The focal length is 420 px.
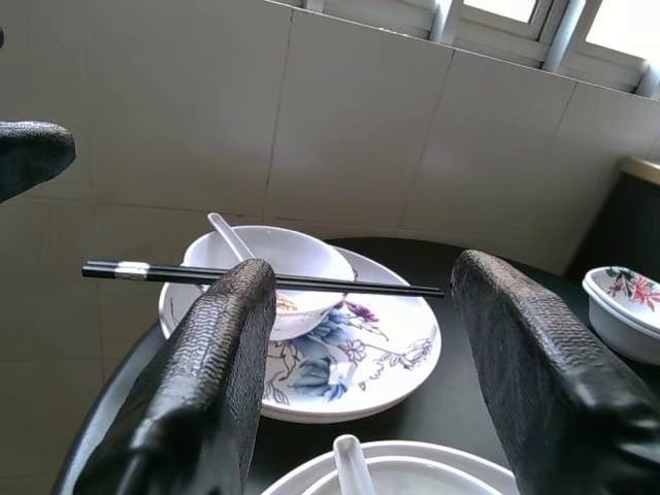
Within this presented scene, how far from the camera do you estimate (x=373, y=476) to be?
0.641 ft

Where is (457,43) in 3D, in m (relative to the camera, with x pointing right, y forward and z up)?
(0.173, 0.564, 0.266)

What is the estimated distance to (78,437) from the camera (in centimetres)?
24.0

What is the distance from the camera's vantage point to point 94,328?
54.2cm

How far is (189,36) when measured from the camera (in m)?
0.408

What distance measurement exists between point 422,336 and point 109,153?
0.364m

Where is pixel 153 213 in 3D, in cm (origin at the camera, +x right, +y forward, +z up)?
(-20.4, 48.5, 3.1)

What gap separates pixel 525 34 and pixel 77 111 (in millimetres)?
583

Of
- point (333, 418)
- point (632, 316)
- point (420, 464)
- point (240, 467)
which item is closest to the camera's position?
point (240, 467)

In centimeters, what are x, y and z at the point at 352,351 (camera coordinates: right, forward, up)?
(1.8, 32.9, -8.7)

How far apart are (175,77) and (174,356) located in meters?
0.425

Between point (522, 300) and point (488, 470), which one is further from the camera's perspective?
point (488, 470)

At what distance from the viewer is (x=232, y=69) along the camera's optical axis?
43.3 centimetres

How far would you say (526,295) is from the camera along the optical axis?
0.073 metres

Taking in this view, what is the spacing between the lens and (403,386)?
0.934 ft

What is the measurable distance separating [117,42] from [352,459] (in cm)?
41.1

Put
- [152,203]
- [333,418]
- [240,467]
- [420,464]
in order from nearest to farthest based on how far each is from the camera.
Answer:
1. [240,467]
2. [420,464]
3. [333,418]
4. [152,203]

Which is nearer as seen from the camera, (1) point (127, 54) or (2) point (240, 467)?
(2) point (240, 467)

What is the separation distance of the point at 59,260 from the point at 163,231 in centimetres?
12.0

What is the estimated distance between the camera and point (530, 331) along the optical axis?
66 mm

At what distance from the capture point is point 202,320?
0.068 m

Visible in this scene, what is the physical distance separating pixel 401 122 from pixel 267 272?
1.489 ft

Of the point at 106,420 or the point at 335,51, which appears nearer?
the point at 106,420
